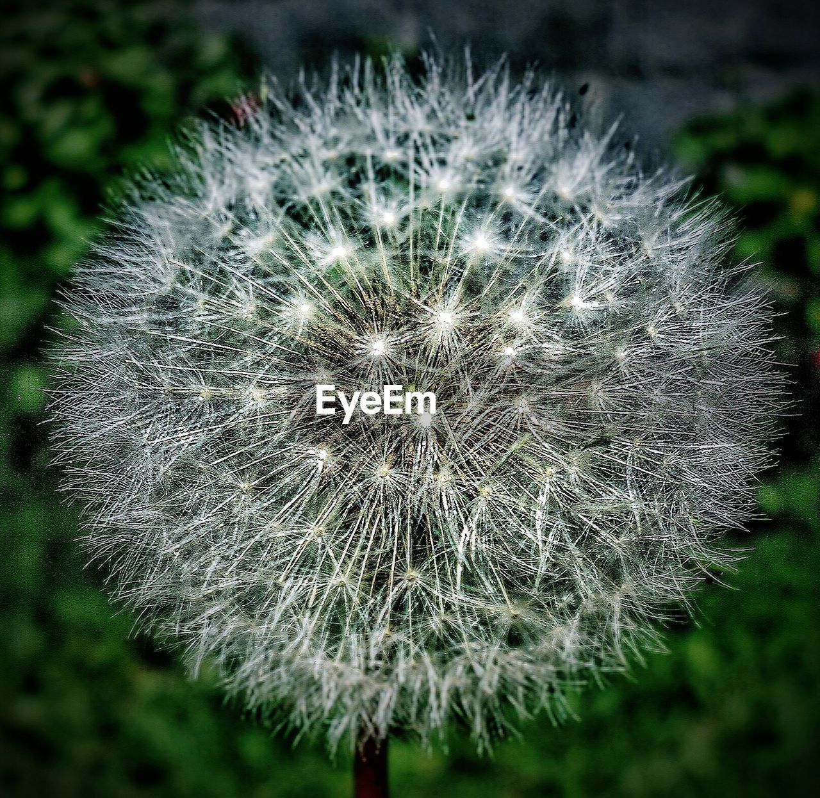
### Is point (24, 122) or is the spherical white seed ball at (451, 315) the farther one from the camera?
point (24, 122)

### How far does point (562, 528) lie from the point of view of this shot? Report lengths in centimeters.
5.7

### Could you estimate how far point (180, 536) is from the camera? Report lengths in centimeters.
5.9

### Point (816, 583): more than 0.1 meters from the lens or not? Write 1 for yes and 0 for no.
0

